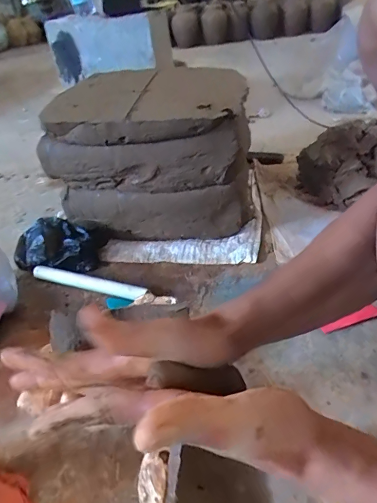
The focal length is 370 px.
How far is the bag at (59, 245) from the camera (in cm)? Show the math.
Opposite edges: (18, 239), (105, 242)
Physical size ≈ 18.7 cm
Size in pixels = √((105 - 18)² + (242 - 239)²) = 87 px
Depth = focal length · physical size / size in pixels = 370 · 18.7 / 87 = 79.5 cm
